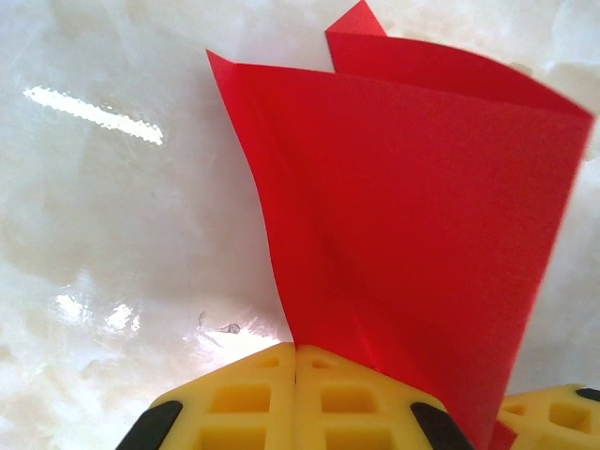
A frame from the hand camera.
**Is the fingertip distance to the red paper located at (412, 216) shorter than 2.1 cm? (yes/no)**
no

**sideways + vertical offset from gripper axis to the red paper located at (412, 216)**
right 2.6 cm / up 3.8 cm

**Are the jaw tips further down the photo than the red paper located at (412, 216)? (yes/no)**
yes

